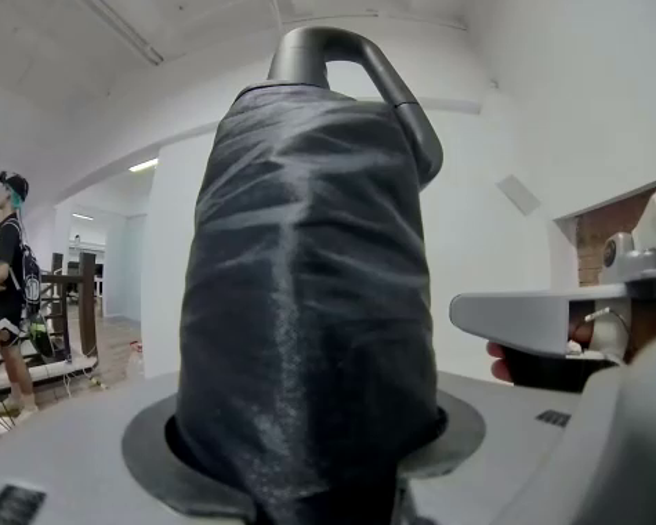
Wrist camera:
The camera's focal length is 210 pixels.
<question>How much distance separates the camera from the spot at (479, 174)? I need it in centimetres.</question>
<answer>96 centimetres.</answer>
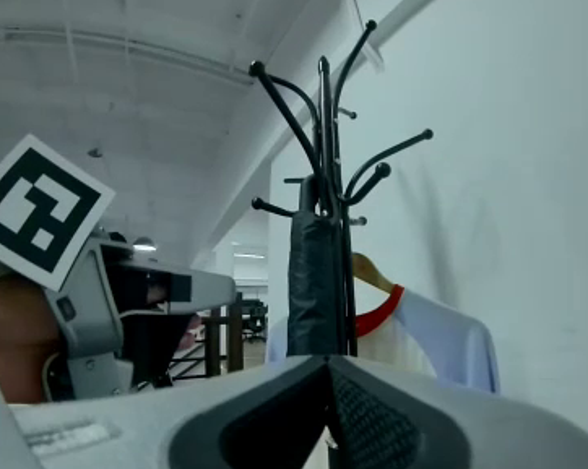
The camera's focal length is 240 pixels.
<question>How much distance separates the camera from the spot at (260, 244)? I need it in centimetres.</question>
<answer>556 centimetres.</answer>
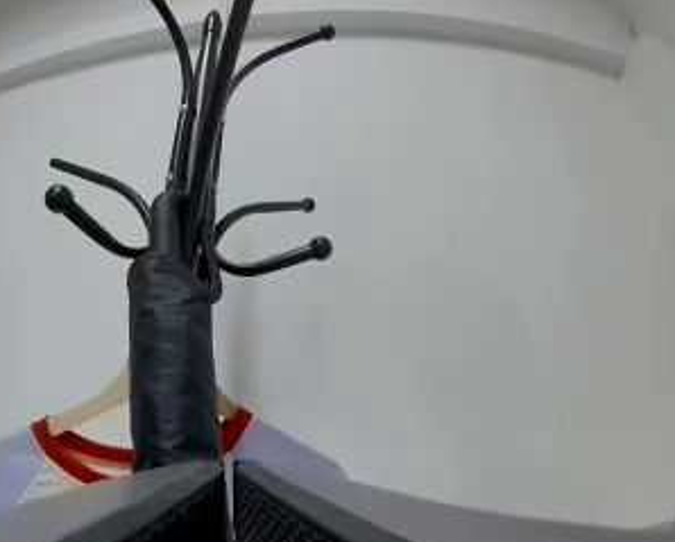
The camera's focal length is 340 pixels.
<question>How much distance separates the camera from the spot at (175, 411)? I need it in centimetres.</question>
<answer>18 centimetres.</answer>
